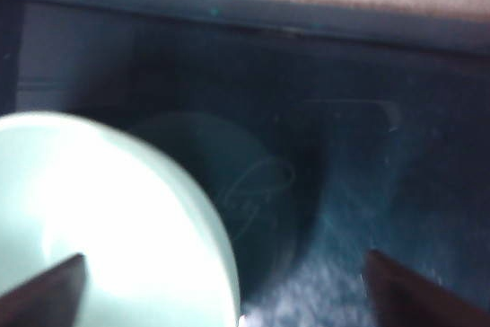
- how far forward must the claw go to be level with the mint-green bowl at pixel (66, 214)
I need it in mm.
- 53 millimetres
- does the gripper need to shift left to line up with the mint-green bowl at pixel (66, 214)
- yes
